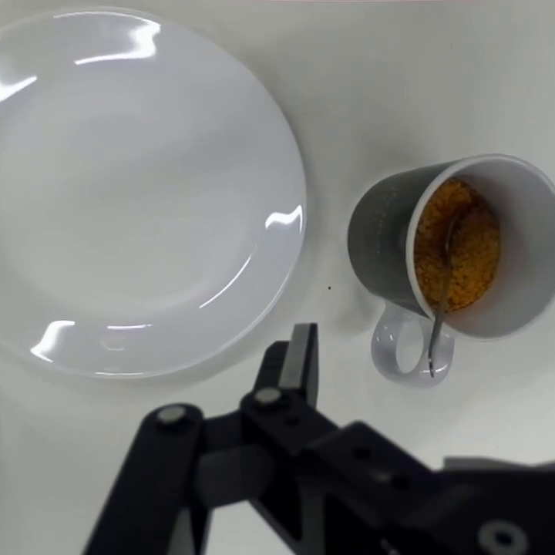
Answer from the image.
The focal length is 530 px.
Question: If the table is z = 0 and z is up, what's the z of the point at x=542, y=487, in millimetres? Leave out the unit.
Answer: 247

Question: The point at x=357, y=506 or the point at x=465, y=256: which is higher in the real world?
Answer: point at x=357, y=506

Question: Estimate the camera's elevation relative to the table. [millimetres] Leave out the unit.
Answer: 315

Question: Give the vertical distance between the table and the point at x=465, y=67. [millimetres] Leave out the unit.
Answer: 0

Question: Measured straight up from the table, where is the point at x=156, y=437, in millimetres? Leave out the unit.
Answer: 212

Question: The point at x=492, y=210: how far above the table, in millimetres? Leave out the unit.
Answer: 40

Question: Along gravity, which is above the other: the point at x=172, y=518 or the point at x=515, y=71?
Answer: point at x=172, y=518

